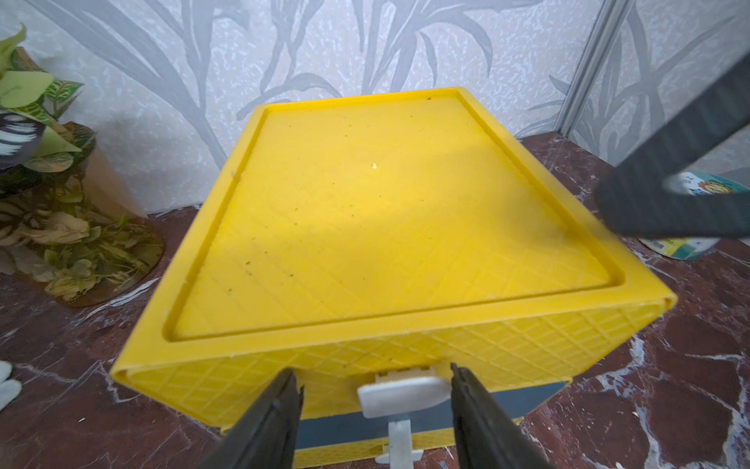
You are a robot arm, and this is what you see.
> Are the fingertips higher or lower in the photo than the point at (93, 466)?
higher
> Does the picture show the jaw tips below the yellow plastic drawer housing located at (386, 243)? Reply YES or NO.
YES
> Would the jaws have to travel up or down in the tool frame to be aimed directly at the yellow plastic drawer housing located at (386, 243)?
up
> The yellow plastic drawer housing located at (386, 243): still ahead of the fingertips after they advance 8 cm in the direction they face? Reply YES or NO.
NO
